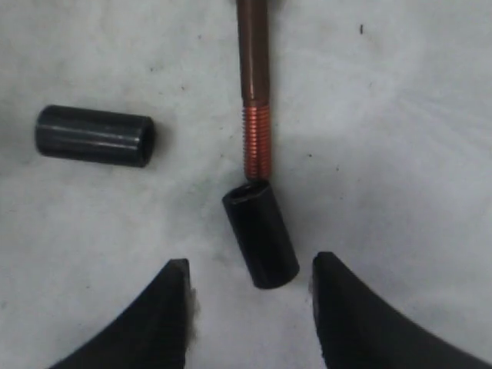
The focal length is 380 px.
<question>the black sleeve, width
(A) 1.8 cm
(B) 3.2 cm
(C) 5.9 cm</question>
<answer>A</answer>
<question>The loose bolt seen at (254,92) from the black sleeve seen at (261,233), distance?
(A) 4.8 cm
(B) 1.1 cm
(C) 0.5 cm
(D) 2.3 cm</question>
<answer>A</answer>
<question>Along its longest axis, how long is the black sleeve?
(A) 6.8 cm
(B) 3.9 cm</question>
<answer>B</answer>
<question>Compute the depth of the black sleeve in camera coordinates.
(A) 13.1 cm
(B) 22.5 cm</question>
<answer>A</answer>
